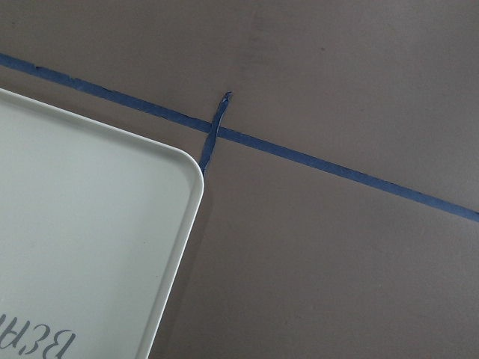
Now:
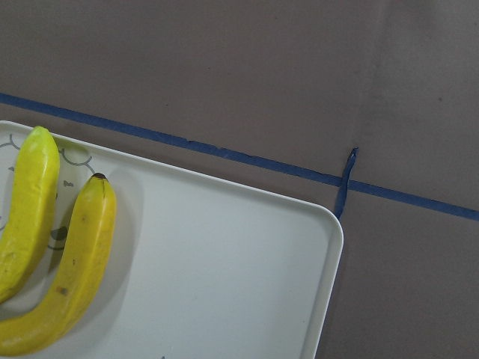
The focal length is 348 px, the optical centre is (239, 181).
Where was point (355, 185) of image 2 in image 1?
[225, 132]
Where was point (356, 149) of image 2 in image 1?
[229, 94]
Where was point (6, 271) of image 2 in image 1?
out of view
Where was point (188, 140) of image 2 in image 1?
[35, 65]
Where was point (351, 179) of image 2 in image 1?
[221, 125]
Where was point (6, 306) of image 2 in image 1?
out of view
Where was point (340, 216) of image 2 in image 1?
[206, 165]
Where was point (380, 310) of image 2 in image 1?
[242, 266]
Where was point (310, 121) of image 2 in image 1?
[181, 58]
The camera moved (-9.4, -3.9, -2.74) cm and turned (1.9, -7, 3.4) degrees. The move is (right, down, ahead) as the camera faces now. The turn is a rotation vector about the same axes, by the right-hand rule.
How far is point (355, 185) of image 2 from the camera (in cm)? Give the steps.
Match in image 1: (225, 132)
Lens distortion: small
Without the rotation = (225, 132) rotated by (-1.9, 7, -3.4) degrees = (265, 143)
Shift in x = 265 − 355 = -90 px
Pixels from centre = 265 − 239 = 26 px
Depth = (focal length × move right − pixels from centre × move ahead) ÷ shift = (348 × (-9.4) − 26 × (-2.74)) ÷ (-90) = (-3271.2 − (-71.24)) ÷ (-90) = -3199.96 ÷ (-90) = 35.6 cm
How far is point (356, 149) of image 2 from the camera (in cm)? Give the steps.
Match in image 1: (229, 94)
Lens distortion: small
Without the rotation = (229, 94) rotated by (-1.9, 7, -3.4) degrees = (267, 105)
Shift in x = 267 − 356 = -89 px
Pixels from centre = 267 − 239 = 28 px
Depth = (focal length × move right − pixels from centre × move ahead) ÷ shift = (348 × (-9.4) − 28 × (-2.74)) ÷ (-89) = (-3271.2 − (-76.72)) ÷ (-89) = -3194.48 ÷ (-89) = 35.9 cm
